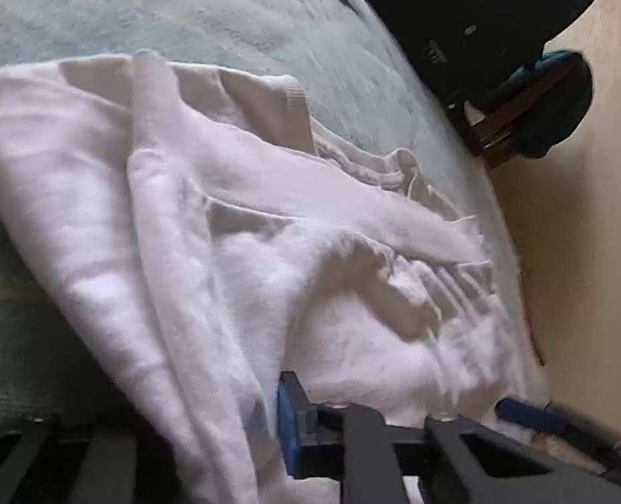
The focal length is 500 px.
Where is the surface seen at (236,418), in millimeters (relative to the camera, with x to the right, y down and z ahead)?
(-16, 38, 107)

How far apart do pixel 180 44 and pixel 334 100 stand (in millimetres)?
150

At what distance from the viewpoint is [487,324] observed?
0.376 meters

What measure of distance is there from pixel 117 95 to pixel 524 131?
1.528 meters

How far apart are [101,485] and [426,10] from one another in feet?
2.645

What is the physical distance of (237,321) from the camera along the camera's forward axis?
0.143 m

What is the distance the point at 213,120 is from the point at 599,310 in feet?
5.891

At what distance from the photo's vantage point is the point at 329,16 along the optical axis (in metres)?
0.460

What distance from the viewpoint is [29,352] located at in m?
0.102

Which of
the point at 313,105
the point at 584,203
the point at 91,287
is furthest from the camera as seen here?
the point at 584,203

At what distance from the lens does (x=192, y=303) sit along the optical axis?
116 millimetres

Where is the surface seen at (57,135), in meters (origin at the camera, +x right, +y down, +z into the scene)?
(-0.066, -0.032, 0.117)

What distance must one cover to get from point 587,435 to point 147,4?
39.0cm

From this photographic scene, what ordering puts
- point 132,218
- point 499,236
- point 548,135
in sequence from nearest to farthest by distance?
point 132,218 < point 499,236 < point 548,135

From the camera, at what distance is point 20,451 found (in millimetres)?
71

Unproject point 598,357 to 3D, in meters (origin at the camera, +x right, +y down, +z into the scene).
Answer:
(1.063, 0.365, 1.558)

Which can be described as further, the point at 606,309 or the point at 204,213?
the point at 606,309

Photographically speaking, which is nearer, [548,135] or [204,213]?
[204,213]

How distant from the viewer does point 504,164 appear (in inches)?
71.86

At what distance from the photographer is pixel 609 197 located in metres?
1.597

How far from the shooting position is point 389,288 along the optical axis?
238mm

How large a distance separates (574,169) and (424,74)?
1224 mm

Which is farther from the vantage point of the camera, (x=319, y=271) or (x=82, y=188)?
(x=319, y=271)
